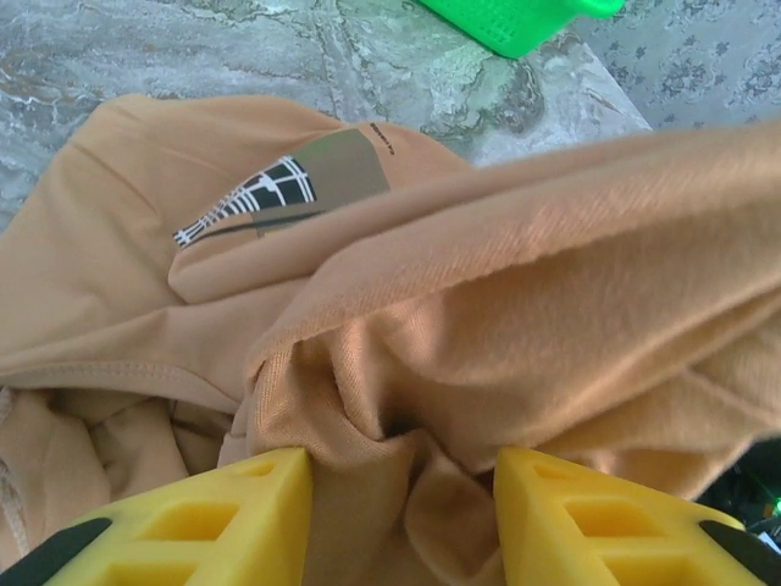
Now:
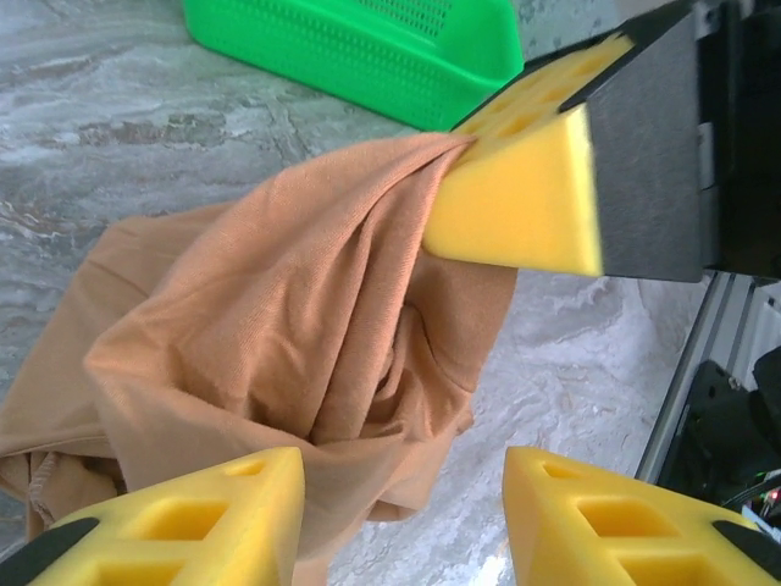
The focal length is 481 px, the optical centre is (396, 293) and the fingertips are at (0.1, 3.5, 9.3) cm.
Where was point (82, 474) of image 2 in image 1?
[46, 417]
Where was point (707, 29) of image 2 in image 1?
out of view
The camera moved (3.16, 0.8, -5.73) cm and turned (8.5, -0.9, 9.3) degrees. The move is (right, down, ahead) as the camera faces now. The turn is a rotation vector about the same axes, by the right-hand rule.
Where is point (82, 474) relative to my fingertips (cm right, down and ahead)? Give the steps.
Same point in image 1: (46, 417)
Lens distortion: small
Corrected for the turn = (46, 417) rotated by (-8.5, 0.9, -9.3) degrees = (68, 553)
Parallax in y = 553 − 474 = 79 px
Pixels from centre = 553 − 293 = 260 px
Depth = (focal length × move down − pixels from centre × move ahead) ÷ parallax = (481 × 0.8 − 260 × (-5.73)) ÷ 79 = (384.8 − (-1489.8)) ÷ 79 = 1874.6 ÷ 79 = 23.7 cm
Right of the camera ≈ -15.7 cm
Down from the camera ≈ 9.1 cm
Offset = (right, down, depth) − fingertips = (-15.7, 9.1, 23.7) − (0.1, 3.5, 9.3) = (-15.8, 5.6, 14.4) cm
Between the fingers? no
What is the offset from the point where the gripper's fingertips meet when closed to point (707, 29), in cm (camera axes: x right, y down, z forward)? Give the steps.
Same point in image 1: out of view, so can't triangulate
Depth by eye ≈ 10.5 cm
Right of the camera = (x − centre x) × depth ÷ focal length = (707 − 396) × 10.5 ÷ 481 = 6.8 cm
Down from the camera = (y − centre y) × depth ÷ focal length = (29 − 293) × 10.5 ÷ 481 = -5.8 cm
Offset = (right, down, depth) − fingertips = (6.8, -5.8, 10.5) − (0.1, 3.5, 9.3) = (6.7, -9.3, 1.2) cm
Between the fingers? no
